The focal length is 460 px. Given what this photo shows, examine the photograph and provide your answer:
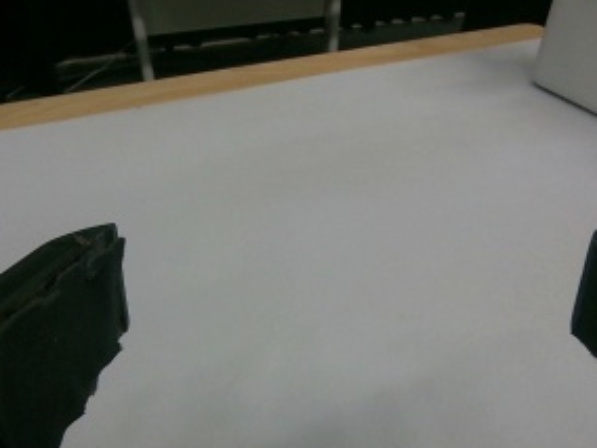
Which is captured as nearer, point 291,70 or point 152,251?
point 152,251

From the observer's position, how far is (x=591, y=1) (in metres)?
0.377

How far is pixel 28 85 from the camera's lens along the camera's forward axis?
5.254 feet

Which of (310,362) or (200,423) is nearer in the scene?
(200,423)

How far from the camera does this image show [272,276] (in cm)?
25.2

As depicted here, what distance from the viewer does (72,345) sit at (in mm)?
72

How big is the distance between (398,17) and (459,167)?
251.5cm

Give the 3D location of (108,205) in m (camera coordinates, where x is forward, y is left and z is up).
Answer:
(0.296, 0.123, 0.012)

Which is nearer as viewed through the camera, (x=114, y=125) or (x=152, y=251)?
(x=152, y=251)

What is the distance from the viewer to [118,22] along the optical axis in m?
1.979

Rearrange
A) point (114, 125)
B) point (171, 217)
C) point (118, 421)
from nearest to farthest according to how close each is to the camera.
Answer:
point (118, 421) → point (171, 217) → point (114, 125)

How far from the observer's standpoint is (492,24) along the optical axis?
1.447 meters

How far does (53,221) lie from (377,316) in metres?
0.203

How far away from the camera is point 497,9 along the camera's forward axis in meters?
1.413

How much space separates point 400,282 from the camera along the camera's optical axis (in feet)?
0.821

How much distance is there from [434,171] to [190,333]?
210mm

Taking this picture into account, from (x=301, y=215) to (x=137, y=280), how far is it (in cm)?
10.6

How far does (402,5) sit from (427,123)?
244.1 centimetres

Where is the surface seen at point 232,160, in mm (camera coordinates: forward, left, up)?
(338, 49, 46)

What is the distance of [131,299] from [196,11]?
164.9 centimetres

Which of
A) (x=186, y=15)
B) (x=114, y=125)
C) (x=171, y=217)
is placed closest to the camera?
(x=171, y=217)

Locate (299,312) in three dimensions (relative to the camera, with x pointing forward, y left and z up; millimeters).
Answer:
(234, -1, -45)

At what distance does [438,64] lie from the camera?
0.494 meters
